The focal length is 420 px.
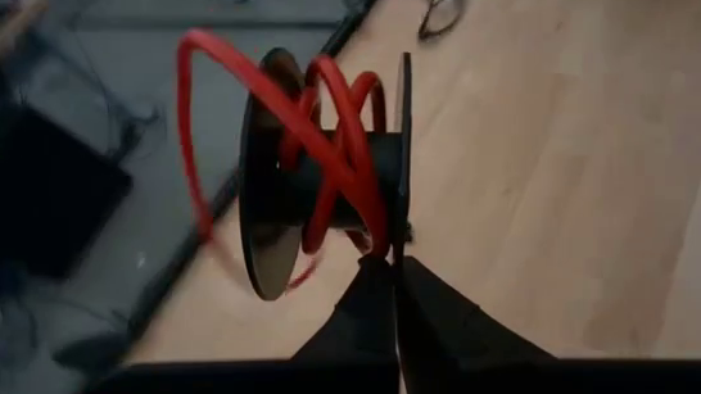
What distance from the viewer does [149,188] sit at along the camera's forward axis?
6.634 ft

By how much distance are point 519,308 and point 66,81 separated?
3.177 m

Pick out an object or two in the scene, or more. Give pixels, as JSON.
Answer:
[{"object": "red cord", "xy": [331, 125]}]

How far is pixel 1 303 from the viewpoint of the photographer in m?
1.973

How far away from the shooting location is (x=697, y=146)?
1.162 ft

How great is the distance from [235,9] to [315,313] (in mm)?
2729

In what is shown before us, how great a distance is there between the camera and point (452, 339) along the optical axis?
0.064m

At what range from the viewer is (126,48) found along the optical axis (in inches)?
120.65

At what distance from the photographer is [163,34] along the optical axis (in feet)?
9.663

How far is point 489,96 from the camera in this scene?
0.479 m

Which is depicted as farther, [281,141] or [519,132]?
[519,132]

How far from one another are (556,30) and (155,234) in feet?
5.761

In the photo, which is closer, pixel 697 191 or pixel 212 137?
pixel 697 191

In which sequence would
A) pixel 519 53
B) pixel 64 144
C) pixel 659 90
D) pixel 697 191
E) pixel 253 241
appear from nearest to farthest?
pixel 253 241 → pixel 697 191 → pixel 659 90 → pixel 519 53 → pixel 64 144

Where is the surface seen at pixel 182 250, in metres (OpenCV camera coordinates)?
(-0.208, 0.067, 0.519)

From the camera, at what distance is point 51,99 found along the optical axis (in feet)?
8.737

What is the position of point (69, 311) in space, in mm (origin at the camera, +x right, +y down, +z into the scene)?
(-1191, 486, 1766)

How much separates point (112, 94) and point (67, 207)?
3.646ft
